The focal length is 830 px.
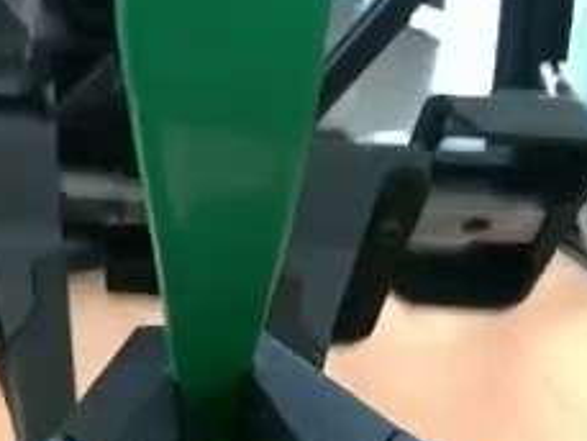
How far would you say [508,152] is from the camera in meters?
0.190

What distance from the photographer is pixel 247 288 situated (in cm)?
8.3

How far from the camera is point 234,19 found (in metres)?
0.068

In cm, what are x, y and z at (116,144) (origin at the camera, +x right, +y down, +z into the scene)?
(-3.9, -1.7, 17.9)

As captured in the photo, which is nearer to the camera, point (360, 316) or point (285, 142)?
point (285, 142)

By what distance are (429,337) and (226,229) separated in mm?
405

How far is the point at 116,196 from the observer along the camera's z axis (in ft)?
0.588

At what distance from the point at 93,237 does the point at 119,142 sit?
0.024 m

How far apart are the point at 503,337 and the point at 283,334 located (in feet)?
1.129

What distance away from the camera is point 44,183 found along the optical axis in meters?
0.152

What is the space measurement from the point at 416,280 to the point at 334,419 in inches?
5.32

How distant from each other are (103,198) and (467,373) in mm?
304

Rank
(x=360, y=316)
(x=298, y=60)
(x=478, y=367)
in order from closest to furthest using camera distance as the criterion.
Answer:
(x=298, y=60) → (x=360, y=316) → (x=478, y=367)

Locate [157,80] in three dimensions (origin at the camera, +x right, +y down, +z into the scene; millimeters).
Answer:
(-12, -12, 69)

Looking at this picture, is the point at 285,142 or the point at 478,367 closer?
the point at 285,142

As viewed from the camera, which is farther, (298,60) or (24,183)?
(24,183)

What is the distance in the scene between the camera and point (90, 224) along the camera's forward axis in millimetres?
183

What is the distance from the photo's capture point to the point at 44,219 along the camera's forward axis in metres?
0.150

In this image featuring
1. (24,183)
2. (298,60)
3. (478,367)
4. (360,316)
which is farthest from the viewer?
(478,367)

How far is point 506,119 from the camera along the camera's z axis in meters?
0.180

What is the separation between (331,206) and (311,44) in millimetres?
98

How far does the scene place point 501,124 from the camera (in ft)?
0.585

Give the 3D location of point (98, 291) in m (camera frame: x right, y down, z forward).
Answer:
(-0.122, 0.044, 0.504)
